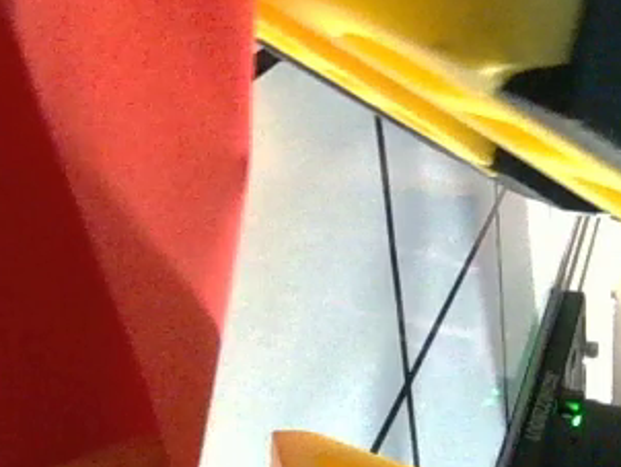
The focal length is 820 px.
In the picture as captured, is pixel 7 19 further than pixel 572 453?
No

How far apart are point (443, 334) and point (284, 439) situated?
0.513ft

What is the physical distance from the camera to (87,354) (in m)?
0.085

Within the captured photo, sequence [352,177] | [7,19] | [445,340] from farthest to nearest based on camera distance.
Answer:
[445,340] → [352,177] → [7,19]

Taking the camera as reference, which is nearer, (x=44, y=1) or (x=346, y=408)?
(x=44, y=1)

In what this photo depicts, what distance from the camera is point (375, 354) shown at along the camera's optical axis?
0.191 metres

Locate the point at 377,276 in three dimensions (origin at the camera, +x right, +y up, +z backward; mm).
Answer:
(15, -10, -189)

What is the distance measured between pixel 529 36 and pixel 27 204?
5.1cm

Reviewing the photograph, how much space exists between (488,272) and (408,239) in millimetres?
89

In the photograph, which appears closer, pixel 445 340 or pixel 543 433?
pixel 445 340

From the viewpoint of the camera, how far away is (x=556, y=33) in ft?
0.160

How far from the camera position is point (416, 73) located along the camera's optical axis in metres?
0.062

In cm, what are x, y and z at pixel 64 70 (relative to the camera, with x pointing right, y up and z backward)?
(-2.4, 1.6, -7.6)

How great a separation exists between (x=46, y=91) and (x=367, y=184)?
4.29 inches

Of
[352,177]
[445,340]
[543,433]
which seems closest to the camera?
[352,177]

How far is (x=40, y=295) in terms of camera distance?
0.080 m

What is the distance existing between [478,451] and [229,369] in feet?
0.607

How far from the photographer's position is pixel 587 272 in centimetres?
53.4

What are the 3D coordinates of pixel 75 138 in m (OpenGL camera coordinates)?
(-0.024, 0.009, -0.079)

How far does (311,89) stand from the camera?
0.149 metres

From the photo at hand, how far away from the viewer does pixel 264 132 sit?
5.23 inches

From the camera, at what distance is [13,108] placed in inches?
2.91

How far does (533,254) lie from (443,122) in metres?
0.268
